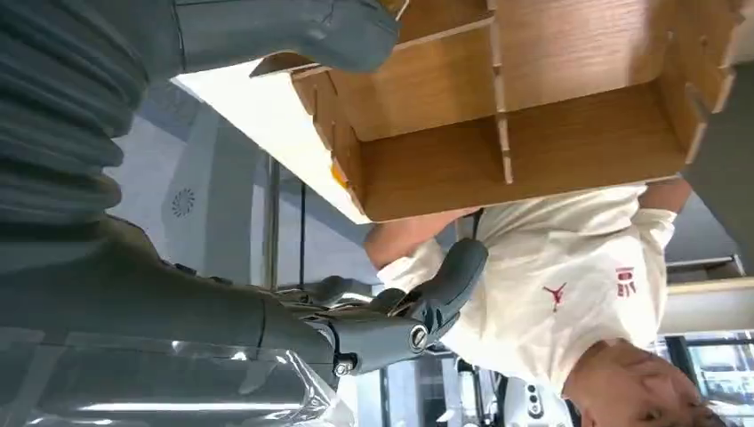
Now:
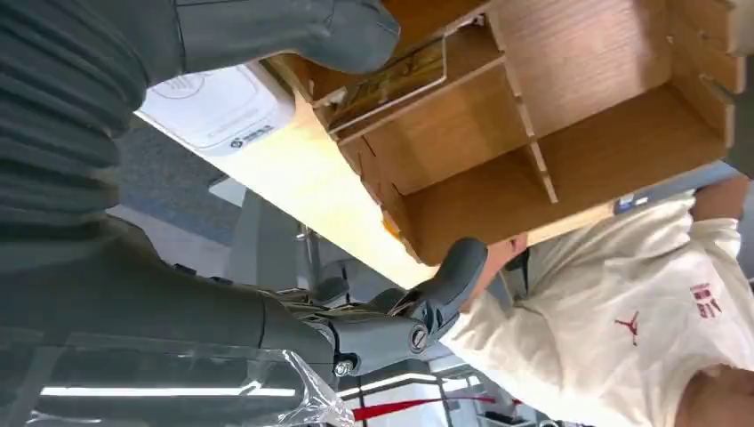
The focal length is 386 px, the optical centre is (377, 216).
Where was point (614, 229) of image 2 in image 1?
[566, 204]
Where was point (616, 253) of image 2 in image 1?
[562, 226]
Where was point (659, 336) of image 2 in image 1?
[577, 306]
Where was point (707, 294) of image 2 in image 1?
[629, 276]
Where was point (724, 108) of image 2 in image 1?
[696, 124]
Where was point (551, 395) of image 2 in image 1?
[471, 342]
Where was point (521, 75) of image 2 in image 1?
[506, 41]
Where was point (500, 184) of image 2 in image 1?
[460, 152]
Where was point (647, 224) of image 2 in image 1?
[597, 204]
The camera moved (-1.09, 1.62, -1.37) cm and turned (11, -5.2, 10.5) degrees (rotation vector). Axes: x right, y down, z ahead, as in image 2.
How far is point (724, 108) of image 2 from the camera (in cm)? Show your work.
Same point in image 1: (696, 124)
Lens distortion: small
Without the rotation = (696, 124) rotated by (-11, 5.2, -10.5) degrees = (727, 134)
Parallax in y = 134 - 108 = 26 px
Pixels from centre = 134 - 216 = -82 px
Depth = (focal length · move down - pixels from centre · move ahead) / parallax = (386 · 1.62 - (-82) · (-1.37)) / 26 = (625.32 - 112.34) / 26 = 512.98 / 26 = 19.7 cm
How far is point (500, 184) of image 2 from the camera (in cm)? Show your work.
Same point in image 1: (460, 152)
Lens distortion: small
Without the rotation = (460, 152) rotated by (-11, 5.2, -10.5) degrees = (489, 208)
Parallax in y = 208 - 184 = 24 px
Pixels from centre = 208 - 216 = -8 px
Depth = (focal length · move down - pixels from centre · move ahead) / parallax = (386 · 1.62 - (-8) · (-1.37)) / 24 = (625.32 - 10.96) / 24 = 614.36 / 24 = 25.6 cm
